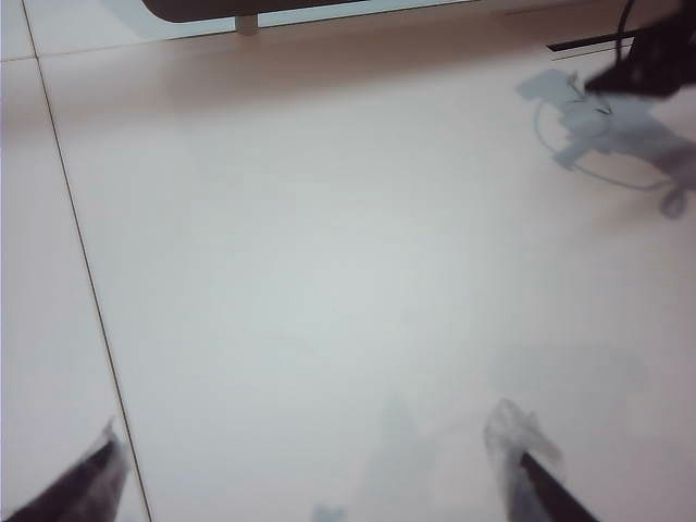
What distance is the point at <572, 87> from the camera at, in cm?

52.6 centimeters

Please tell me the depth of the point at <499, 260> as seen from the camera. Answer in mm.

362 millimeters

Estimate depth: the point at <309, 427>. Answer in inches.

10.6 inches

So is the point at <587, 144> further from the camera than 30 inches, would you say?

No

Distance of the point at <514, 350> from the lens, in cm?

31.5 centimeters

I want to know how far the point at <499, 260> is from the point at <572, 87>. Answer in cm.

27.6 centimeters

